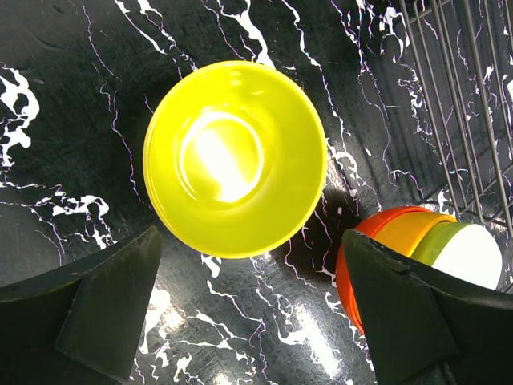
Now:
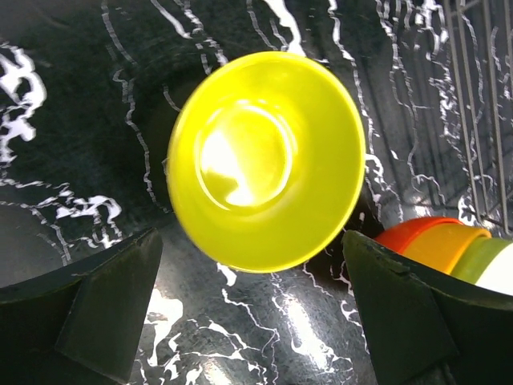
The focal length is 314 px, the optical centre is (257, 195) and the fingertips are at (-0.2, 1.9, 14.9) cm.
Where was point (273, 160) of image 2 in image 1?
[248, 159]
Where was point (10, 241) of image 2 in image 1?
[12, 236]
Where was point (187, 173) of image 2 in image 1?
[166, 172]
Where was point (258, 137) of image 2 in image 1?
[233, 140]
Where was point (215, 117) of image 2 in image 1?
[188, 122]
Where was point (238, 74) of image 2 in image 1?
[204, 82]
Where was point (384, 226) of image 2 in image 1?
[362, 219]
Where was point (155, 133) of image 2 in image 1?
[138, 138]
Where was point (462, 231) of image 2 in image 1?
[429, 217]
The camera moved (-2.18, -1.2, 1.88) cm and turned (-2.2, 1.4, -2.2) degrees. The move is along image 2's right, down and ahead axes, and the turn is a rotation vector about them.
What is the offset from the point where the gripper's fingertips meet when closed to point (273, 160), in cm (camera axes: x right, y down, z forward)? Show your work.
Same point in image 1: (248, 159)
Lens distortion: small
With the camera's turn undone = (248, 159) rotated by (2.2, -1.4, 2.2) degrees = (242, 146)
Shift in x = 242 - 273 = -31 px
Pixels from centre = 242 - 257 = -15 px
Depth = (focal length * move right - pixels from centre * move ahead) / shift = (314 * (-2.18) - (-15) * 1.88) / (-31) = (-684.52 - (-28.2)) / (-31) = -656.32 / (-31) = 21.2 cm
Right of the camera = (x - centre x) * depth / focal length = (273 - 257) * 21.2 / 314 = 1.1 cm
Down from the camera = (y - centre y) * depth / focal length = (160 - 195) * 21.2 / 314 = -2.4 cm
From the fingertips = (right, down, depth) - fingertips = (1.1, -2.4, 21.2) - (-0.2, 1.9, 14.9) = (1.3, -4.3, 6.3) cm
Between the fingers? no
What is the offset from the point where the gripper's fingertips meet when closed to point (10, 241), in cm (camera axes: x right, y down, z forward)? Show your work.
Same point in image 1: (12, 236)
Lens distortion: small
With the camera's turn undone = (12, 236) rotated by (2.2, -1.4, 2.2) degrees = (-1, 215)
Shift in y = 215 - 241 = -26 px
Pixels from centre = 215 - 195 = 20 px
Depth = (focal length * move down - pixels from centre * move ahead) / shift = (314 * (-1.2) - 20 * 1.88) / (-26) = (-376.8 - 37.6) / (-26) = -414.4 / (-26) = 15.9 cm
Right of the camera: about -12.7 cm
Down from the camera: about 2.4 cm
From the fingertips = (right, down, depth) - fingertips = (-12.7, 2.4, 15.9) - (-0.2, 1.9, 14.9) = (-12.5, 0.5, 1.0) cm
Between the fingers? no
